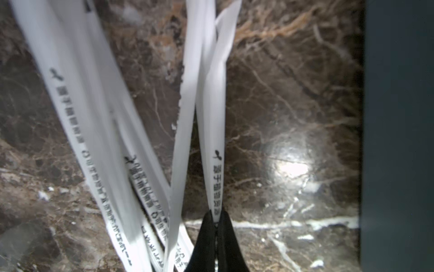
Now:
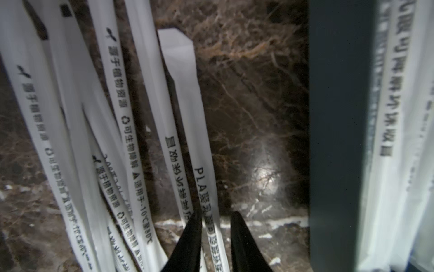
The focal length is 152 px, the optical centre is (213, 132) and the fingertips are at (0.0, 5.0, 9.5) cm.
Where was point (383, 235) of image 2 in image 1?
out of view
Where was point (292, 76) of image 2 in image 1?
[341, 52]
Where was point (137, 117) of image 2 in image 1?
[162, 115]
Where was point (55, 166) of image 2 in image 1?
[92, 168]
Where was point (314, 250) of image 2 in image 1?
[367, 255]
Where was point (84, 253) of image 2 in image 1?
[124, 250]
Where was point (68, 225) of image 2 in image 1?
[108, 224]
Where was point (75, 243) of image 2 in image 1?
[115, 240]
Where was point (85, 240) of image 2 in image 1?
[123, 238]
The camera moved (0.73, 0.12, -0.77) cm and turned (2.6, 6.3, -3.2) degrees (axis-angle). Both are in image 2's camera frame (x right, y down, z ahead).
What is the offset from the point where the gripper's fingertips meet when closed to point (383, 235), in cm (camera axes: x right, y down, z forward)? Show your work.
In image 1: out of view, so can't triangulate
Depth ≈ 8.7 cm
Right of the camera ≈ 9.7 cm
Down from the camera ≈ 5.5 cm
Offset = (right, down, depth) - fingertips = (9.7, 5.5, 8.7) - (0.0, 5.0, 9.5) = (9.7, 0.5, -0.8) cm
Between the fingers? no
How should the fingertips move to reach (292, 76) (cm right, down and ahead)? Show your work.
In image 1: (341, 52)
Lens distortion: small
With the camera's turn undone = (341, 52) rotated by (-2.6, -6.3, 3.2) degrees = (316, 73)
Shift in x = 316 - 292 = 24 px
Pixels from centre = 316 - 213 = 103 px
Depth = (focal length * move right - pixels from centre * move ahead) / shift = (152 * 0.73 - 103 * (-0.77)) / 24 = (110.96 - (-79.31)) / 24 = 190.27 / 24 = 7.9 cm
Right of the camera ≈ 4.1 cm
Down from the camera ≈ -2.7 cm
Offset = (right, down, depth) - fingertips = (4.1, -2.7, 7.9) - (0.0, 5.0, 9.5) = (4.1, -7.7, -1.6) cm
Between the fingers? no
